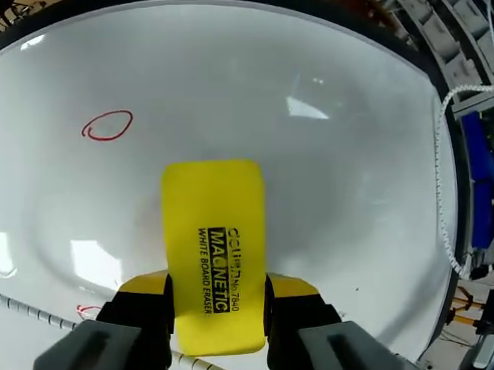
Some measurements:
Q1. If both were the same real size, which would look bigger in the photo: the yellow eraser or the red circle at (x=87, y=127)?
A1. the yellow eraser

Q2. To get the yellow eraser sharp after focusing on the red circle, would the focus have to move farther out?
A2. no

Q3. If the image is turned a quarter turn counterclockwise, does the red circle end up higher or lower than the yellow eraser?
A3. lower

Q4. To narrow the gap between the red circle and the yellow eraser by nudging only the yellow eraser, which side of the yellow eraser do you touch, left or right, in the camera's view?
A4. right

